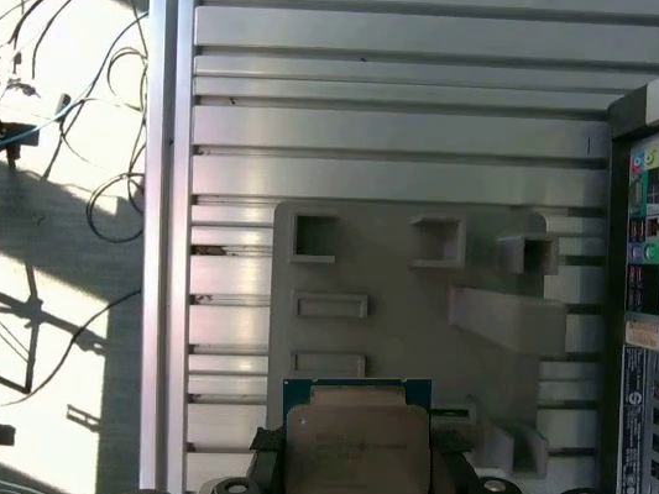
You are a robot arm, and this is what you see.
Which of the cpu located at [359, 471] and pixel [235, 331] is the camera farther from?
pixel [235, 331]
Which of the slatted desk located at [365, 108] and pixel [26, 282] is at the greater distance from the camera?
pixel [26, 282]
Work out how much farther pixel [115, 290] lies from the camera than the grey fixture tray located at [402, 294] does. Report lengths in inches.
32.1 inches
